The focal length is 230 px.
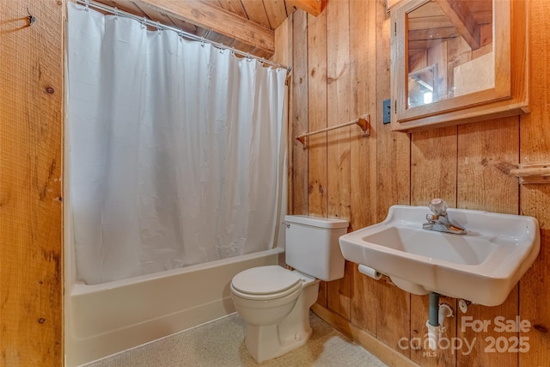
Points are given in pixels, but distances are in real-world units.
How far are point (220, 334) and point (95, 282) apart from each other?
2.60 ft

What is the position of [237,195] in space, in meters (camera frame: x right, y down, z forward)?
(-0.28, 0.09, 1.73)

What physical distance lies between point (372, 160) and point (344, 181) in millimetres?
229

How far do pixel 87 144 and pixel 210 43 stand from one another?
3.39 ft

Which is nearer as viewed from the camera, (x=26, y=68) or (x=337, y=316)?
(x=26, y=68)

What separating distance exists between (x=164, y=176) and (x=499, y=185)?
1.67m

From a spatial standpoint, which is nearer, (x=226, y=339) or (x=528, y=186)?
(x=528, y=186)

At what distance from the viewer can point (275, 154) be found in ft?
6.24

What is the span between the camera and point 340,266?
1395 millimetres

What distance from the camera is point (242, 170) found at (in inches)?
69.1

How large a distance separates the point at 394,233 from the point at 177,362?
4.33ft

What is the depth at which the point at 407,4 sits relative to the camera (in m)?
1.06

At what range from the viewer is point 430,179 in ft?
3.48

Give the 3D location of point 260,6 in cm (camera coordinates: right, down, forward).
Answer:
(-11, -138, 179)

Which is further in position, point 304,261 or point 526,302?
point 304,261

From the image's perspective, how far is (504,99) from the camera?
2.59ft

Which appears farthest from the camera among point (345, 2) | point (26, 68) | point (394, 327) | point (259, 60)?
point (259, 60)

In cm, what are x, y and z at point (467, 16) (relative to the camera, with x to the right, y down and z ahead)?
(78, -67, 92)

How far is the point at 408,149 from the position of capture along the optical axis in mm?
1137

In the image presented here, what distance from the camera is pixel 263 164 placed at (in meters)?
1.85

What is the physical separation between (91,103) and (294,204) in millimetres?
1477

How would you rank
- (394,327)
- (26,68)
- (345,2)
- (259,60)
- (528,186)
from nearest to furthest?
1. (26,68)
2. (528,186)
3. (394,327)
4. (345,2)
5. (259,60)

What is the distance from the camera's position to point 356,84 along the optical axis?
4.50ft
